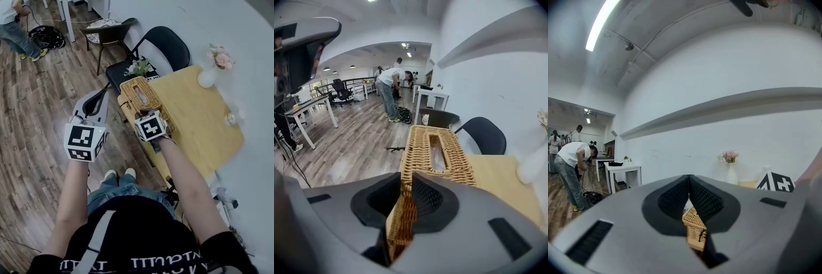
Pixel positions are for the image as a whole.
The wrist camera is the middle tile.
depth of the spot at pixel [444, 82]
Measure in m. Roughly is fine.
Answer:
1.58 m
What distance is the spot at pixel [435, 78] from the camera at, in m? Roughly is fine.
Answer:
2.06 m
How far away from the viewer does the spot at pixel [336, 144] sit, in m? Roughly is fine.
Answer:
1.10 m
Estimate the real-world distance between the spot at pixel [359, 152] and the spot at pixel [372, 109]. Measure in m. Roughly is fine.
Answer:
1.75 m
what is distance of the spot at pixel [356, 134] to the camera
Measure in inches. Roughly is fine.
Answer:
53 in
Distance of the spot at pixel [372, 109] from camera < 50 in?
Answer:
no
